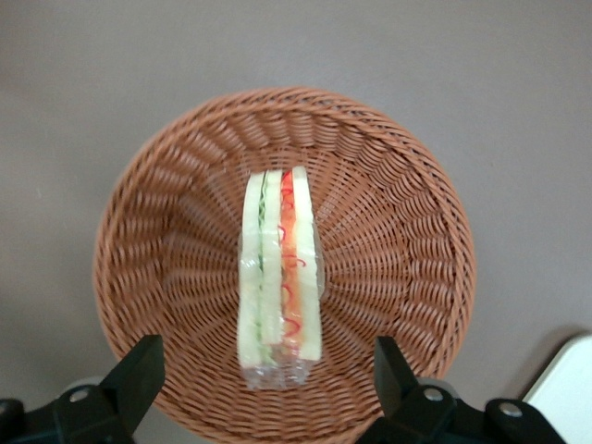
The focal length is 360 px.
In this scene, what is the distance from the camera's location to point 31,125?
0.31 meters

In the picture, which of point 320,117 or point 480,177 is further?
point 480,177

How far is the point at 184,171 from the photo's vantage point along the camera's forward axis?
29.2 centimetres

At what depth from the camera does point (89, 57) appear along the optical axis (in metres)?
0.30

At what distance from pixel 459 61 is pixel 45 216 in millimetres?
390

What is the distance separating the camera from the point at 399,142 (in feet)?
0.83

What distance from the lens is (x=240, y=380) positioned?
1.085ft

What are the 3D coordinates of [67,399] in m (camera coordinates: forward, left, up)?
(0.101, 0.066, -0.049)

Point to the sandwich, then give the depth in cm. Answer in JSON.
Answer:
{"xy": [280, 277], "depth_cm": 22.5}

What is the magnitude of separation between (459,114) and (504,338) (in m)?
0.21

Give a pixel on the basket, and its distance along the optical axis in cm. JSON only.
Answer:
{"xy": [175, 194], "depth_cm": 30.2}

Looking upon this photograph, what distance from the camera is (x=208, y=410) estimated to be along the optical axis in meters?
0.30

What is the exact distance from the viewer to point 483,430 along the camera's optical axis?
96 mm

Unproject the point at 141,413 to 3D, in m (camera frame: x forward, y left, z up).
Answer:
(0.128, 0.056, -0.067)

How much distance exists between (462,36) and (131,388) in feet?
1.12

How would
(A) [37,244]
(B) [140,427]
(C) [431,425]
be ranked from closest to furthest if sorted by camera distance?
(C) [431,425], (A) [37,244], (B) [140,427]

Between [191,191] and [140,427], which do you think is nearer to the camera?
[191,191]

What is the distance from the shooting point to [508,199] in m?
0.32

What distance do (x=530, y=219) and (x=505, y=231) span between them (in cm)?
2.5
